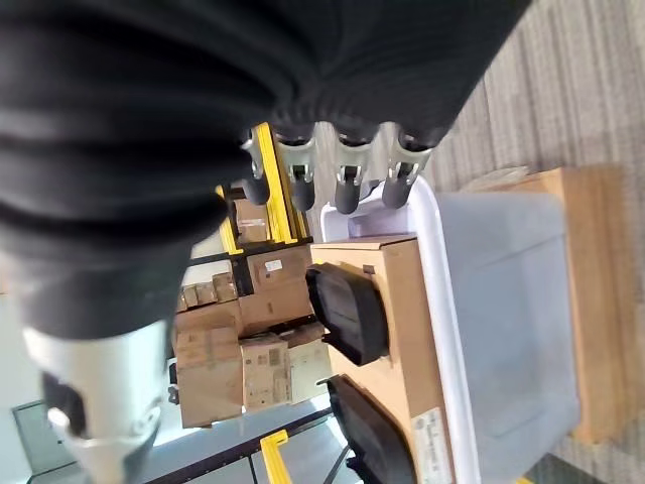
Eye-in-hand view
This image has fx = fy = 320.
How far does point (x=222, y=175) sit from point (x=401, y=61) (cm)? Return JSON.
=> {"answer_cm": 4.9}
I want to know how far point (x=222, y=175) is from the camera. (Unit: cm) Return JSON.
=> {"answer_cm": 7.0}
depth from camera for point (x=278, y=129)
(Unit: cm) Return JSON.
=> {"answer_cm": 11.0}
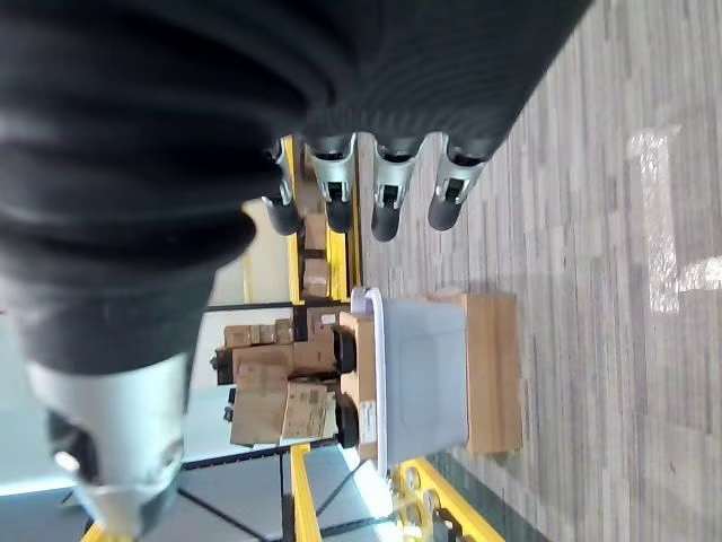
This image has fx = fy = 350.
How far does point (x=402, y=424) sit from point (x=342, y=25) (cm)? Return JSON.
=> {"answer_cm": 116.7}
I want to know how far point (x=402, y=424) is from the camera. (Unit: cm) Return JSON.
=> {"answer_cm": 111.7}
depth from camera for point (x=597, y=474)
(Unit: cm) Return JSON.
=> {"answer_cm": 106.3}
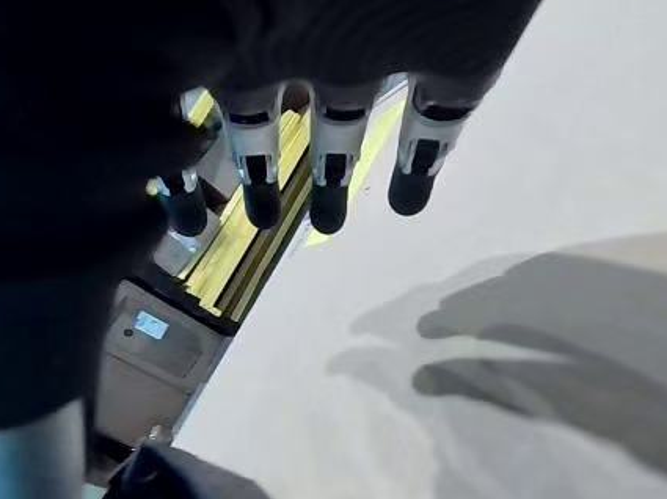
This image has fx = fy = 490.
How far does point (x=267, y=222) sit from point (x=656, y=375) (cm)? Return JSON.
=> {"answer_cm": 11.7}
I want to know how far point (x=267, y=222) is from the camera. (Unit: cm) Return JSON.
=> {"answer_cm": 17.7}
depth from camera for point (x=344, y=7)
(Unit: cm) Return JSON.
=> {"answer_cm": 8.2}
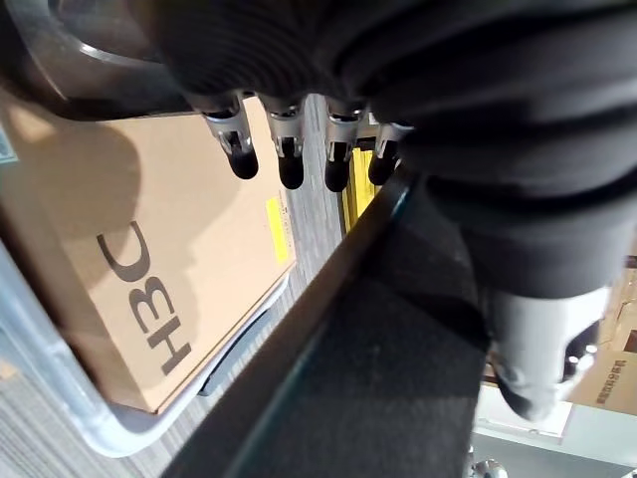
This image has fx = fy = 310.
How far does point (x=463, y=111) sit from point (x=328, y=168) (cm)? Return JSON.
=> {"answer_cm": 14.2}
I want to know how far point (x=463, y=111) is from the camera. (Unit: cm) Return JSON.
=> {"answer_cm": 4.9}
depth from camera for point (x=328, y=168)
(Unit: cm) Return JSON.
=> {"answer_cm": 18.6}
